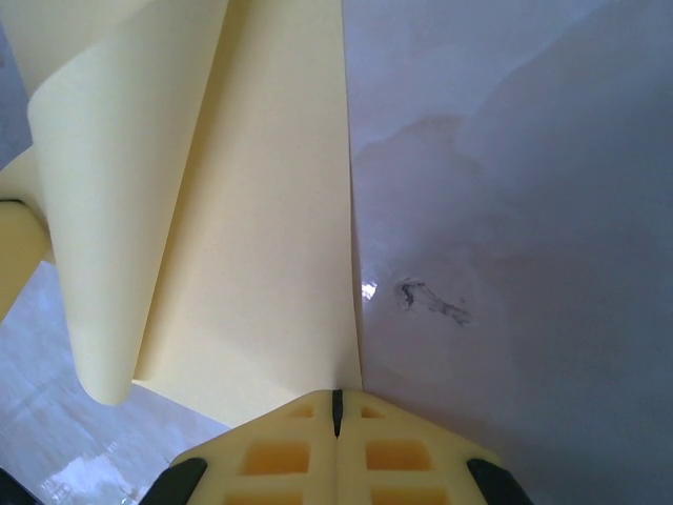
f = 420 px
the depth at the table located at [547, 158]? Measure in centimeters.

5.6 cm

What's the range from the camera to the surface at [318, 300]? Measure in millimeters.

87 mm

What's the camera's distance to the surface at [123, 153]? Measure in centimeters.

7.5 cm

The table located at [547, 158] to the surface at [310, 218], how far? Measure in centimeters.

4.2 cm

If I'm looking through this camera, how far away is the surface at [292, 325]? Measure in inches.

3.7 in

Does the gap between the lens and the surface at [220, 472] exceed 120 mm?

no

